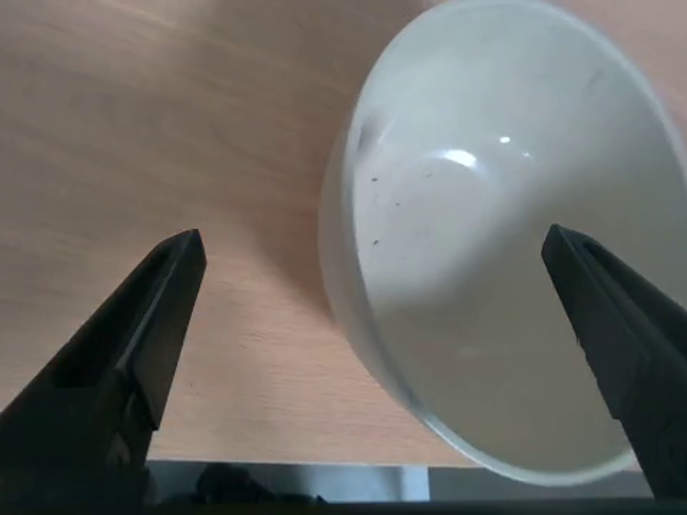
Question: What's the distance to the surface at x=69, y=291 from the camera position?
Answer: ~130 mm

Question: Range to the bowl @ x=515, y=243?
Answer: ~191 mm

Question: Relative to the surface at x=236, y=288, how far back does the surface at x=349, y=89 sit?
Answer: ~35 mm

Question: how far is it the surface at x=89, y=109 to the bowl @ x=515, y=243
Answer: ~162 mm

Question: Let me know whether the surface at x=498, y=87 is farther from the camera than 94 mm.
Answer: Yes

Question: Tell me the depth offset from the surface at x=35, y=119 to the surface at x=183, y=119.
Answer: ~20 mm

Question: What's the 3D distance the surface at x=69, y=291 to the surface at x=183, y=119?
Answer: ~65 mm

